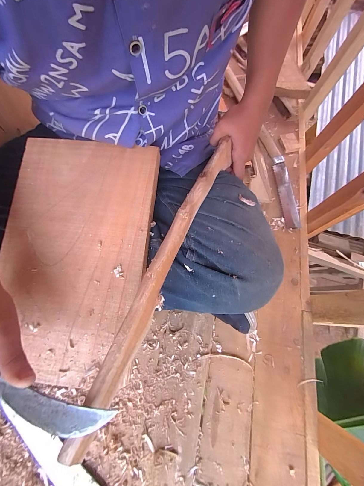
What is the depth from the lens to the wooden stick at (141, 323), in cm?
24.9
